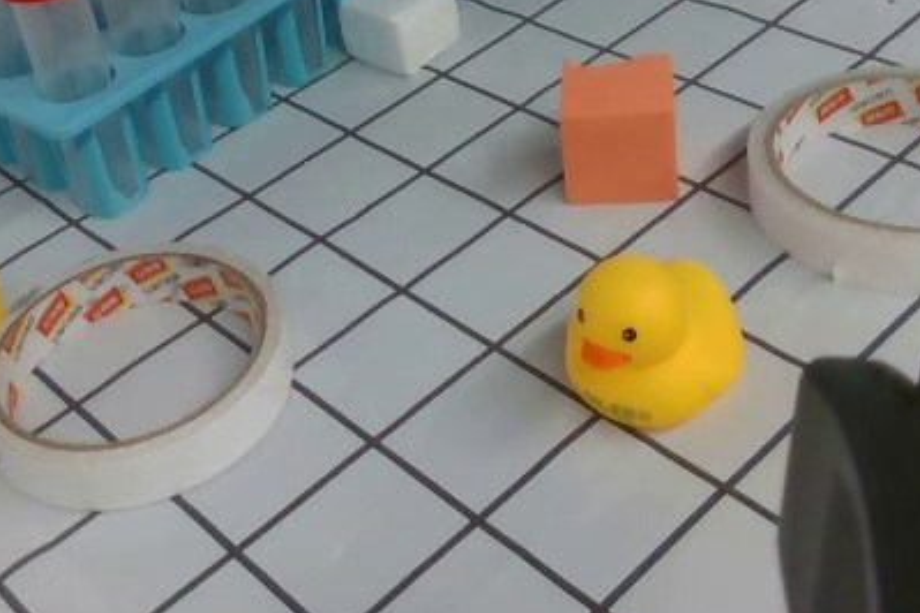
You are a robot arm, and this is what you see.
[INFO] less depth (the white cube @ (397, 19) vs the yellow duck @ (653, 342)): yellow duck
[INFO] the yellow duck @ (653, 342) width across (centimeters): 5.0
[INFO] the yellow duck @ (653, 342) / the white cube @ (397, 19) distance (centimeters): 20.4
